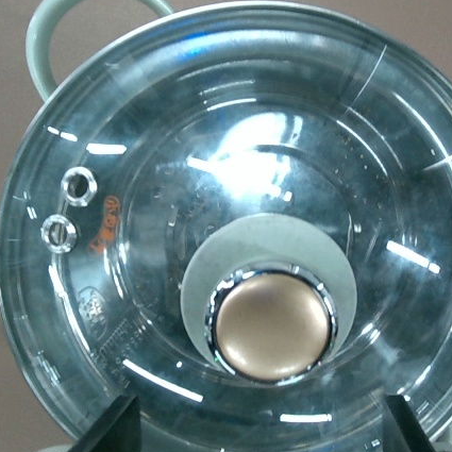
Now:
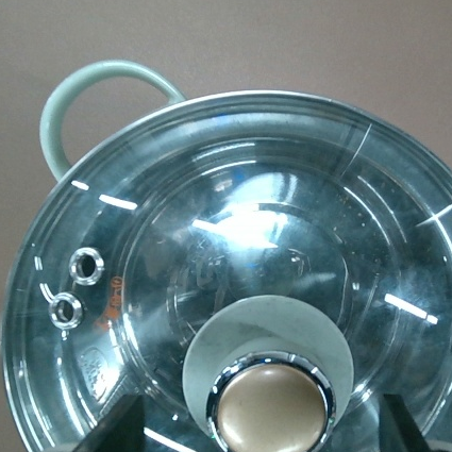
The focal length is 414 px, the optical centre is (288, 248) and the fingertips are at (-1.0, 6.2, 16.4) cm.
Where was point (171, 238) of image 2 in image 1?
[167, 178]
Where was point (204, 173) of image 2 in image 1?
[200, 111]
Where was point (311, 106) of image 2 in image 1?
[316, 23]
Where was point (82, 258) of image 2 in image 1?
[74, 178]
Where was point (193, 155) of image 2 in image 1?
[188, 84]
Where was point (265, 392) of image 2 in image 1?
[266, 304]
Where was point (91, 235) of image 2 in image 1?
[84, 160]
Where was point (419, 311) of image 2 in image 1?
[422, 259]
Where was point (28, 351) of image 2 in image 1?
[22, 281]
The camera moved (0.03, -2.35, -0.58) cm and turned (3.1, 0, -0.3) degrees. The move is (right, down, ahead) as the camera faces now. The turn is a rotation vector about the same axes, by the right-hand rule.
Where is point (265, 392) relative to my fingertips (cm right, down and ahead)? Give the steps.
Match in image 1: (266, 304)
Lens distortion: small
Without the rotation = (266, 304) rotated by (-3.1, 0, 0.3) degrees = (265, 327)
Disparity in y = 327 − 392 = -65 px
Pixels from centre = 327 − 248 = 79 px
Depth = (focal length × move down − pixels from centre × move ahead) / disparity = (414 × (-2.35) − 79 × (-0.58)) / (-65) = (-972.9 − (-45.82)) / (-65) = -927.08 / (-65) = 14.3 cm
Right of the camera = (x − centre x) × depth / focal length = (265 − 288) × 14.3 / 414 = -0.8 cm
Down from the camera = (y − centre y) × depth / focal length = (392 − 248) × 14.3 / 414 = 5.0 cm
From the fingertips = (right, down, depth) − fingertips = (-0.8, 5.0, 14.3) − (-1.0, 6.2, 16.4) = (0.2, -1.2, -2.1) cm
Would the fingertips close on that exact spot? maybe
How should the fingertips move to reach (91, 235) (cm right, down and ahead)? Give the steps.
Match in image 1: (84, 160)
Lens distortion: small
Without the rotation = (84, 160) rotated by (-3.1, 0, 0.3) degrees = (86, 182)
Disparity in y = 182 − 235 = -53 px
Pixels from centre = 182 − 248 = -66 px
Depth = (focal length × move down − pixels from centre × move ahead) / disparity = (414 × (-2.35) − (-66) × (-0.58)) / (-53) = (-972.9 − 38.28) / (-53) = -1011.18 / (-53) = 19.1 cm
Right of the camera = (x − centre x) × depth / focal length = (91 − 288) × 19.1 / 414 = -9.1 cm
Down from the camera = (y − centre y) × depth / focal length = (235 − 248) × 19.1 / 414 = -0.6 cm
From the fingertips = (right, down, depth) − fingertips = (-9.1, -0.6, 19.1) − (-1.0, 6.2, 16.4) = (-8.1, -6.8, 2.7) cm
Would the fingertips close on that exact spot? no
